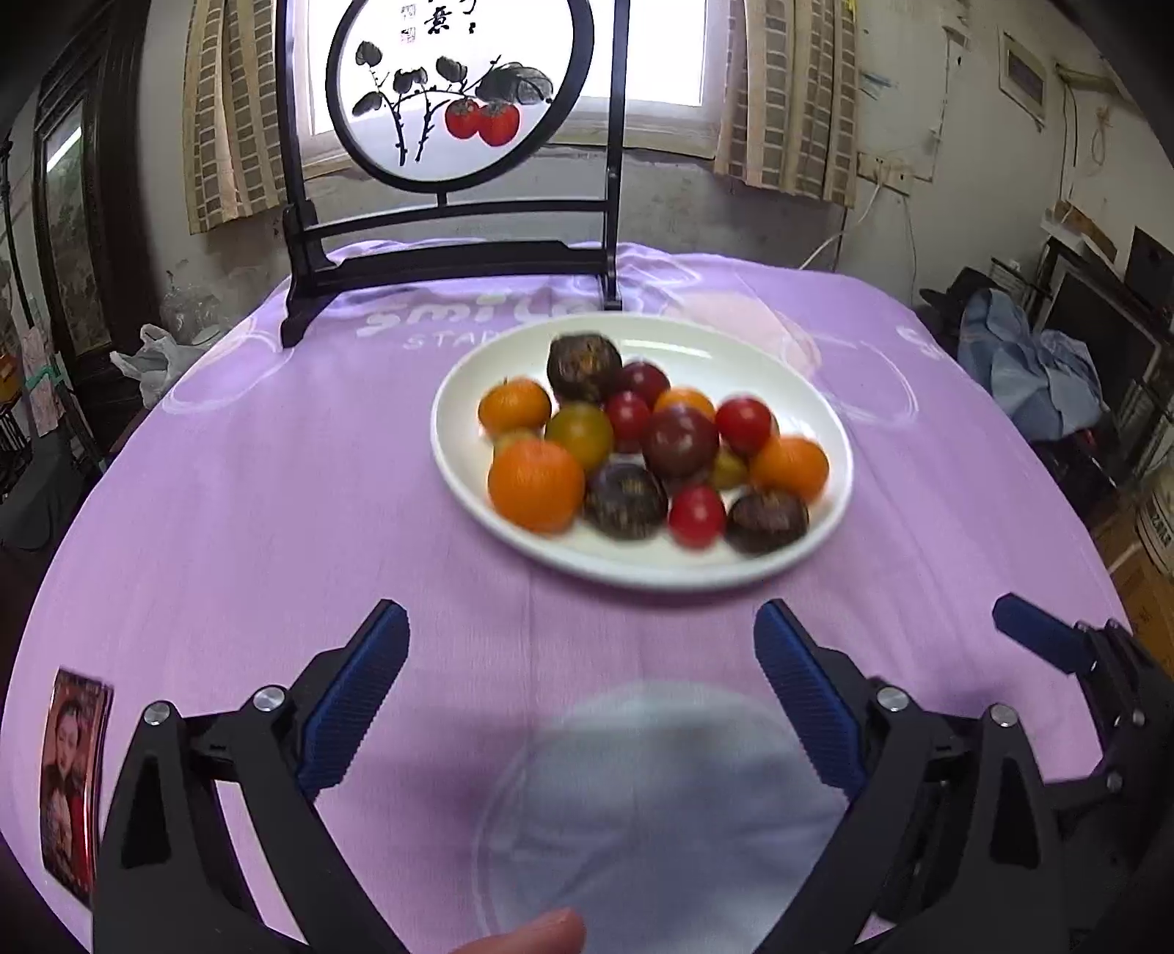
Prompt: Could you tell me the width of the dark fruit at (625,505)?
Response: About 0.04 meters

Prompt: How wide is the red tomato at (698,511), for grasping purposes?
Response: About 0.03 meters

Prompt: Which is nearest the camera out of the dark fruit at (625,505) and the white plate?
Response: The dark fruit

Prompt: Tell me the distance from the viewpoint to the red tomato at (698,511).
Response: About 0.21 meters

